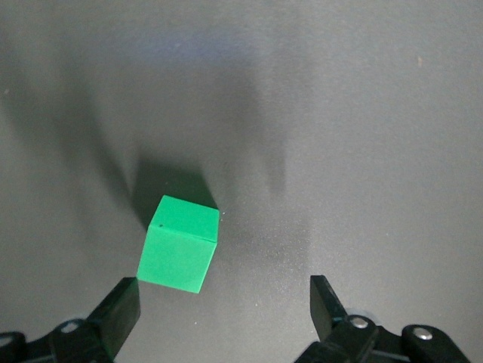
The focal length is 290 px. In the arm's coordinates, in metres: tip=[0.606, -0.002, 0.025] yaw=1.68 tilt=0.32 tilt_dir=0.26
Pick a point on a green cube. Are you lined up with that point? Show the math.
Green cube: at (182, 237)
Where the gripper would land: (225, 262)
Error right in the image ≈ -0.019 m
Error up in the image ≈ 0.042 m
Image right, in the arm's axes = (cos(yaw), sin(yaw)) = (cos(1.68), sin(1.68)) = (-0.109, 0.994)
Image up, in the arm's axes = (-sin(yaw), cos(yaw)) = (-0.994, -0.109)
Move = error right × image right + error up × image up = -0.019 × (-0.109, 0.994) + 0.042 × (-0.994, -0.109) = (-0.040, -0.023) m
New position = tip + move = (0.606, -0.002) + (-0.040, -0.023) = (0.566, -0.025) m
Length of the move = √((-0.040)² + (-0.023)²) = 0.046 m
Lined up (within 0.02 m)? 0.046 ≥ 0.02, so no
